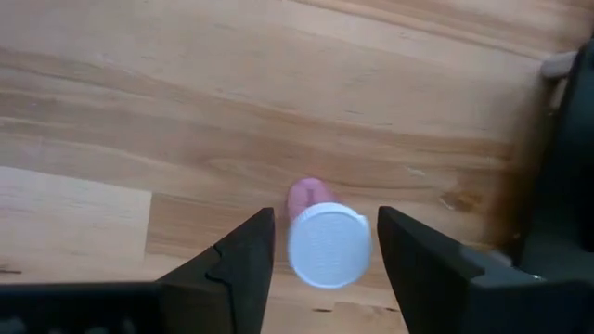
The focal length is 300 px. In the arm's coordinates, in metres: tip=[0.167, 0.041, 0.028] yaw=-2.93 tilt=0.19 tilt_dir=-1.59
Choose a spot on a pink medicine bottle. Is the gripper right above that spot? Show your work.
Pink medicine bottle: at (326, 243)
Going straight down, the gripper lands at: (332, 218)
Gap right in the picture ~ -0.004 m
Gap up in the picture ~ -0.001 m
Picture right, in the arm's axes = (cos(yaw), sin(yaw)) = (cos(-2.93), sin(-2.93)) = (-0.978, -0.210)
Picture up, in the arm's axes = (-sin(yaw), cos(yaw)) = (0.210, -0.978)
Move = gap right * picture right + gap up * picture up = -0.004 * (-0.978, -0.210) + (-0.001) * (0.210, -0.978) = (0.004, 0.002) m
Target = tip + move = (0.167, 0.041) + (0.004, 0.002) = (0.171, 0.043) m
Distance to move = sqrt(0.004**2 + 0.002**2) = 0.004 m
Lined up (within 0.02 m)? 0.004 < 0.02, so yes
